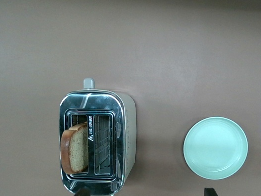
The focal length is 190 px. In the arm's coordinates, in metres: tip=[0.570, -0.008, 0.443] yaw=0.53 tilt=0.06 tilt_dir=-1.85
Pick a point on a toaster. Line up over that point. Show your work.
Toaster: at (126, 137)
Spot straight below the gripper: (162, 120)
Offset right in the picture ≈ -0.080 m
Offset up in the picture ≈ -0.017 m
Picture right, in the arm's axes = (cos(yaw), sin(yaw)) = (cos(0.53), sin(0.53)) = (0.863, 0.506)
Picture up, in the arm's axes = (-sin(yaw), cos(yaw)) = (-0.506, 0.863)
Move = offset right × picture right + offset up × picture up = -0.080 × (0.863, 0.506) + (-0.017) × (-0.506, 0.863) = (-0.060, -0.055) m
New position = tip + move = (0.570, -0.008) + (-0.060, -0.055) = (0.510, -0.063) m
Distance to move = √((-0.060)² + (-0.055)²) = 0.081 m
Lined up before the move (within 0.02 m)? 0.081 ≥ 0.02, so no
